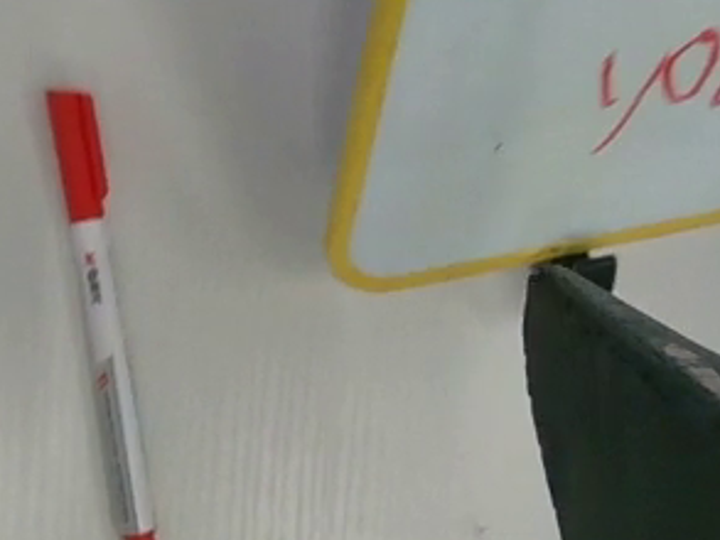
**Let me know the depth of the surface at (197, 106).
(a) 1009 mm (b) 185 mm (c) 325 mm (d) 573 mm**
c

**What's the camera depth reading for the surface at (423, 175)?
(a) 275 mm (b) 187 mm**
a

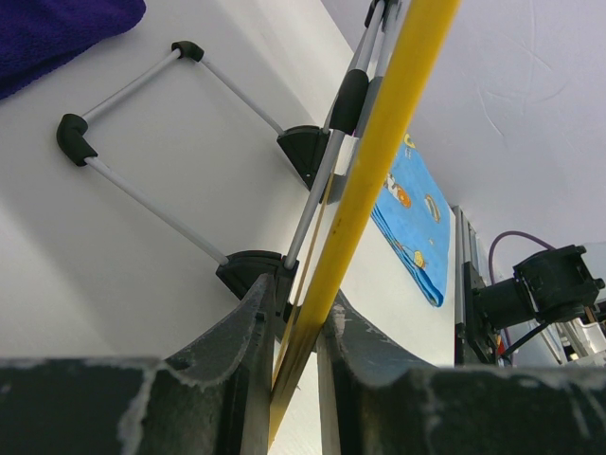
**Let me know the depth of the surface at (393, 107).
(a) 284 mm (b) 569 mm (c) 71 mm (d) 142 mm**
c

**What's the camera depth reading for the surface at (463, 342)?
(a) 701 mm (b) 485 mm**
b

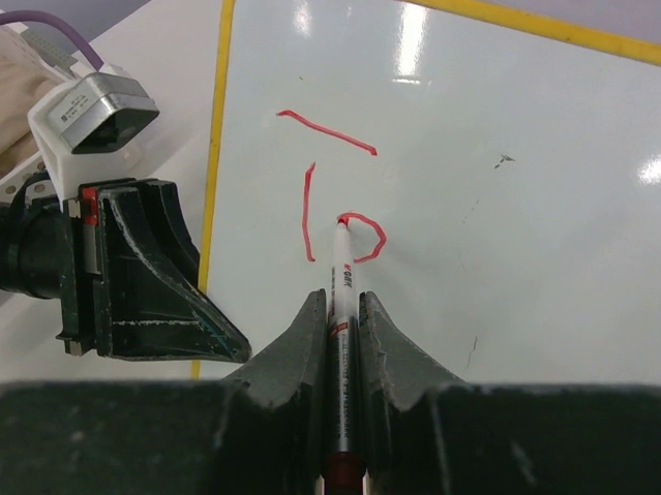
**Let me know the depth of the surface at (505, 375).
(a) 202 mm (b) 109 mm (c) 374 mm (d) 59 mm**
a

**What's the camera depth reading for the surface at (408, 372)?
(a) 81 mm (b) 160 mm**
a

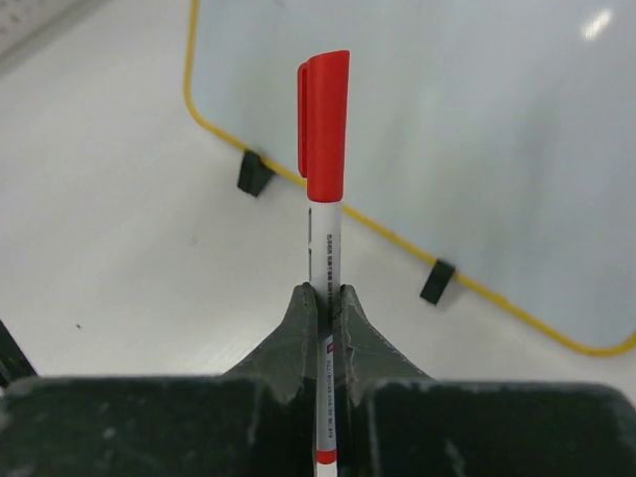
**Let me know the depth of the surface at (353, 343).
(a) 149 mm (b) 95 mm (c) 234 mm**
b

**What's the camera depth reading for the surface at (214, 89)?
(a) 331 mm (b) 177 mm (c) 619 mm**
a

